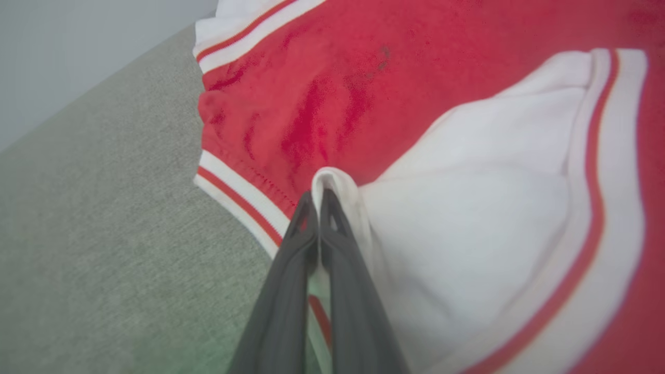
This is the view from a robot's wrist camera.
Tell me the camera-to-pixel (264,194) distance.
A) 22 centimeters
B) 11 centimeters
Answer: B
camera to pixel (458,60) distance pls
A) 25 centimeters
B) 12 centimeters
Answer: B
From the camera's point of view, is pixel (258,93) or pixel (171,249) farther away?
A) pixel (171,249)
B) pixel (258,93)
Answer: B
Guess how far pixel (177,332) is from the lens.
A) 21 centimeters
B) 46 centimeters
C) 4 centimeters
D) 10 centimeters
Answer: D
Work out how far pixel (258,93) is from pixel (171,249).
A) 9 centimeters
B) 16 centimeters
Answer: A
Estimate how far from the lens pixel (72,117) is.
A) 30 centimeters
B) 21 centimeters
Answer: B
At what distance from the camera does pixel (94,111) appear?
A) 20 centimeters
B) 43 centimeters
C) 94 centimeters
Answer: A
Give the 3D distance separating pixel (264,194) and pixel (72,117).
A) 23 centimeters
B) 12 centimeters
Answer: A
